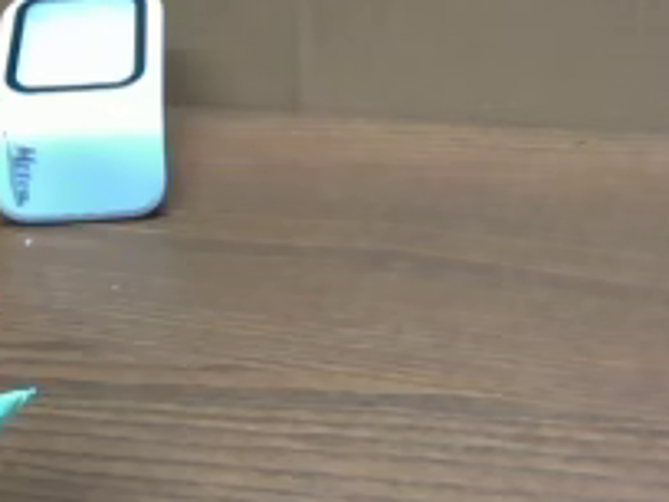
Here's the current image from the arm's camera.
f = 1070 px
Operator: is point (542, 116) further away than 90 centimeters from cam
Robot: No.
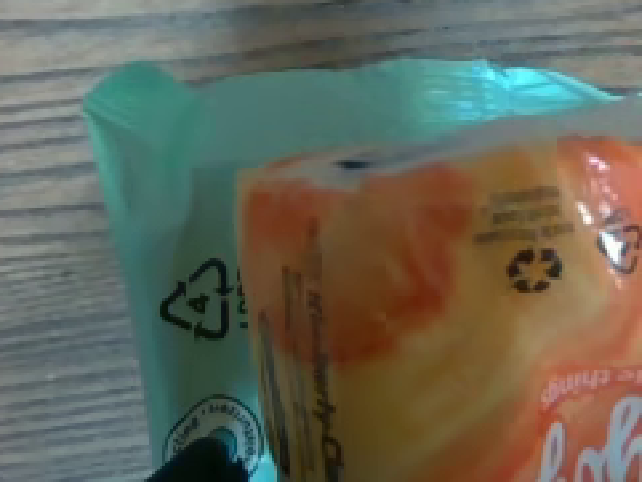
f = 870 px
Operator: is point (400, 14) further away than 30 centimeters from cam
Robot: No.
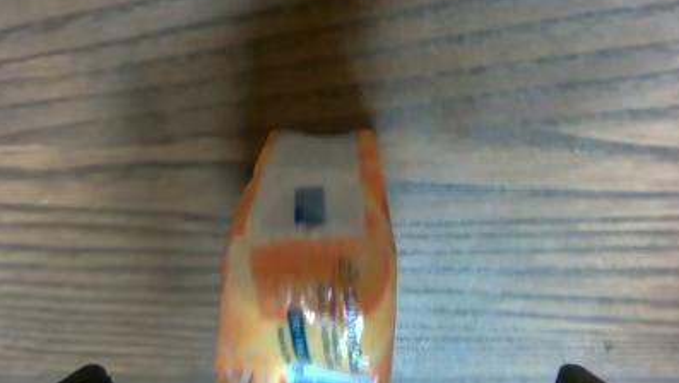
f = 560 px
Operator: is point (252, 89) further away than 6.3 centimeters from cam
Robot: Yes.
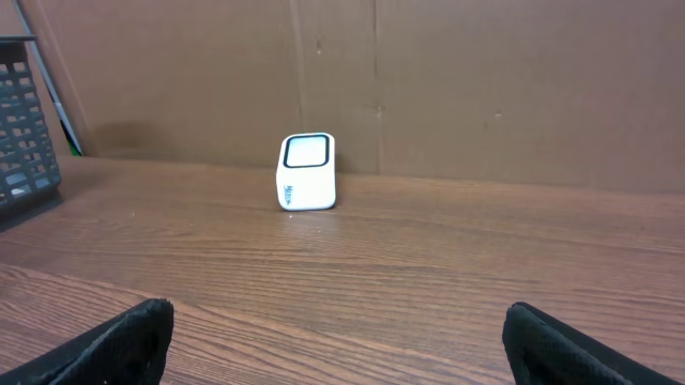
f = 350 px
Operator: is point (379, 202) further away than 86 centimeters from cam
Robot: No.
